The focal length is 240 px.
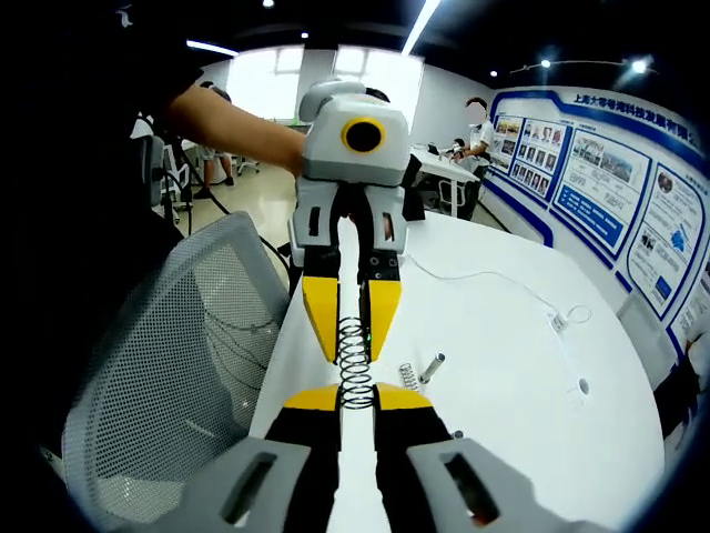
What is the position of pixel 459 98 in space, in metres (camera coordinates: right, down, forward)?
(1.946, -3.406, 3.260)

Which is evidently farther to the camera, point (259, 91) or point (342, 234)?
point (259, 91)

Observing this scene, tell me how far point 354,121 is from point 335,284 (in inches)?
4.00

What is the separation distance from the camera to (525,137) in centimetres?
243.1

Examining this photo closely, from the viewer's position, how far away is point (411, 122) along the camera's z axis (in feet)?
12.205

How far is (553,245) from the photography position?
204.6 centimetres

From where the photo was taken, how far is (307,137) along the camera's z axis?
0.452ft

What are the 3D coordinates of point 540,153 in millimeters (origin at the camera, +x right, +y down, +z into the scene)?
(2466, -1640, 2137)

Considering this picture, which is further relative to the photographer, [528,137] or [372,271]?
[528,137]

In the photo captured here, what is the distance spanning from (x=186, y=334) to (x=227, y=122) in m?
0.263

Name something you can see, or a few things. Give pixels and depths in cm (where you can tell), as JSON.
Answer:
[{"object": "spring", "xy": [352, 363]}, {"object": "grey mesh chair", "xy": [166, 343]}, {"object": "pin", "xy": [430, 368], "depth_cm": 26.6}]

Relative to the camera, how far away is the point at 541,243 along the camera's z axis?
7.417 ft

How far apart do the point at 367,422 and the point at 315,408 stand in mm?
199

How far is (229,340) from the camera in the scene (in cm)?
26.9

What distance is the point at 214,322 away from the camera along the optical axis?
0.250 meters

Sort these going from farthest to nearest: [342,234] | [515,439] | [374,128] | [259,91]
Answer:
[259,91] > [342,234] > [515,439] > [374,128]

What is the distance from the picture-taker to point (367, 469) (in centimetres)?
18.7

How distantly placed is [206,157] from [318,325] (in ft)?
11.713
